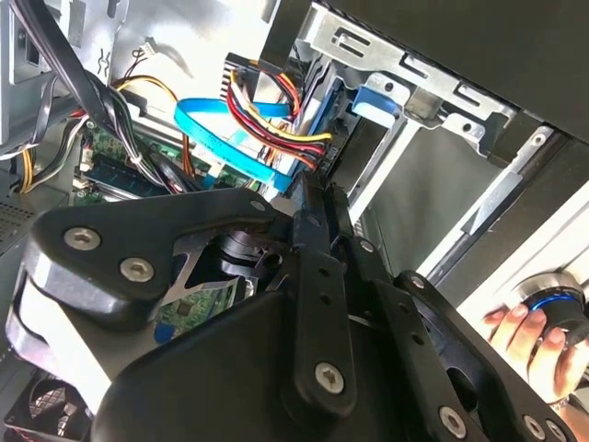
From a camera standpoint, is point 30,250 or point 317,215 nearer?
point 30,250

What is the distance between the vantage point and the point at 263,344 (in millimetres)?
71

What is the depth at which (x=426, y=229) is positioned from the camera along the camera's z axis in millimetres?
224

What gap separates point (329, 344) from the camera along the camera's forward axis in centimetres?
7.0

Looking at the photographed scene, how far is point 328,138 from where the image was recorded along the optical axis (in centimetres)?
14.8

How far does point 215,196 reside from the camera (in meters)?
0.10

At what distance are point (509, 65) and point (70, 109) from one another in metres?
0.27

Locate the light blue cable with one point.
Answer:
(217, 147)

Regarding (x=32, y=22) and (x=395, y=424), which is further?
(x=32, y=22)

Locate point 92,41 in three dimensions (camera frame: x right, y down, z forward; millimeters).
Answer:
(-123, -109, 223)

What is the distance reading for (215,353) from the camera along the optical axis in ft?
0.21

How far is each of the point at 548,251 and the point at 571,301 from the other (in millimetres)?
55

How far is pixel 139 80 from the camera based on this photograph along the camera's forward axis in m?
0.27

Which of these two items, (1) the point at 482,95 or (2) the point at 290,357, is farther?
(1) the point at 482,95

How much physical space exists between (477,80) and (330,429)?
0.369 ft

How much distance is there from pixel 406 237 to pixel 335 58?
15.3 centimetres

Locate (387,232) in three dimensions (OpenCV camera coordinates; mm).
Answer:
(71, 10, 274)

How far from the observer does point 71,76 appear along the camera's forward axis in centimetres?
17.0
